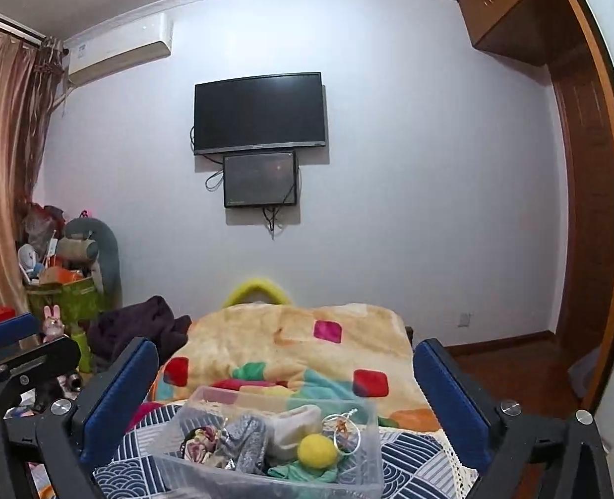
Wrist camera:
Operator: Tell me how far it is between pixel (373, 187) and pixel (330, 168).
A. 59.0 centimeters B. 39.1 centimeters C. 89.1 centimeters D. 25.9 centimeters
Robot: D
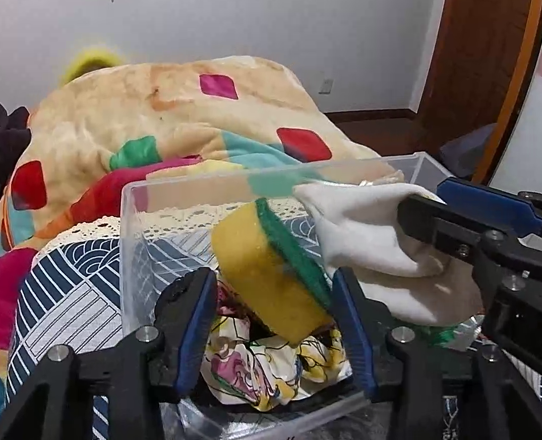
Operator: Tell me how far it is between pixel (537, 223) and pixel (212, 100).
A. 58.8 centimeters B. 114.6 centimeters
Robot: A
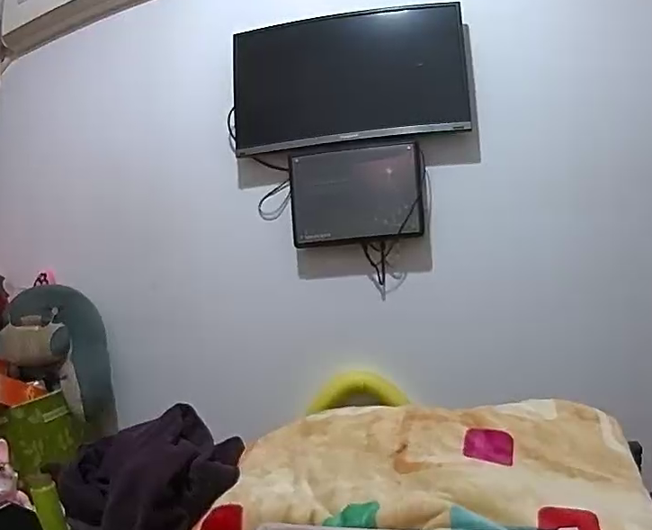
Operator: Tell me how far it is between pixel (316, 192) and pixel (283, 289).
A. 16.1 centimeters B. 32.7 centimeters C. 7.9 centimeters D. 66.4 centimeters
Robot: B
